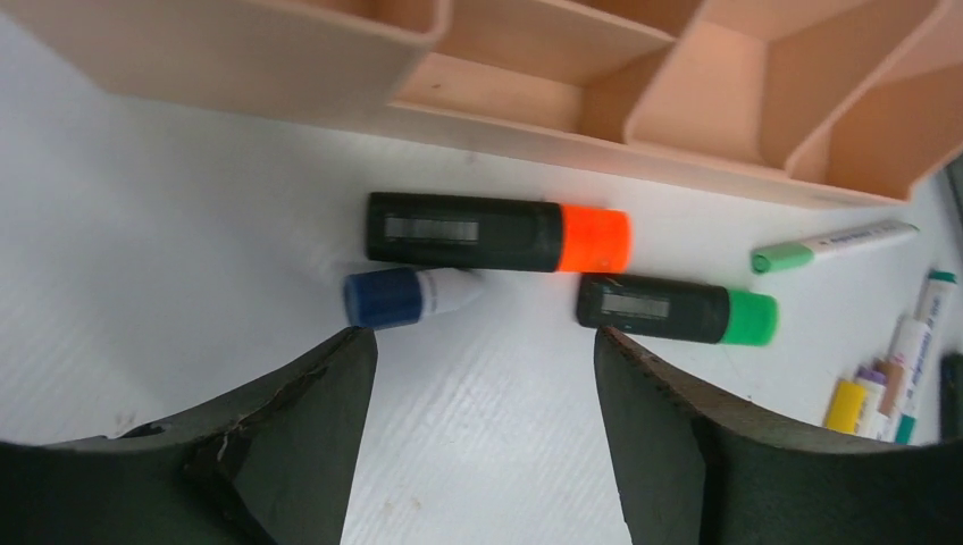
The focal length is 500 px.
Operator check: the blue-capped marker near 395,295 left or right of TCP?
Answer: I'd say left.
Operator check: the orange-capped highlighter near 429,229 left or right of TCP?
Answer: I'd say left.
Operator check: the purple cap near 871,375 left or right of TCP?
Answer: I'd say right.
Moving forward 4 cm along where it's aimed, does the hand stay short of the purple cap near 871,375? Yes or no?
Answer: Yes.
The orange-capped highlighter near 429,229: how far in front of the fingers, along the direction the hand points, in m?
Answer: Still 0.04 m.
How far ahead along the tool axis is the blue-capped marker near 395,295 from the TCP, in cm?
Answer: Close to 2 cm.
